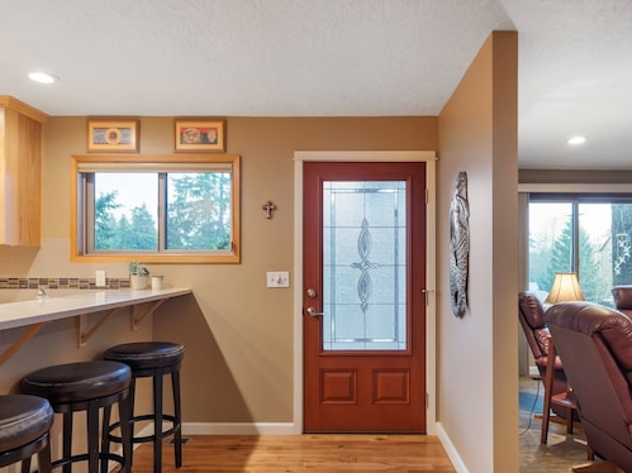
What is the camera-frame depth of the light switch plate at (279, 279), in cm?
322.7
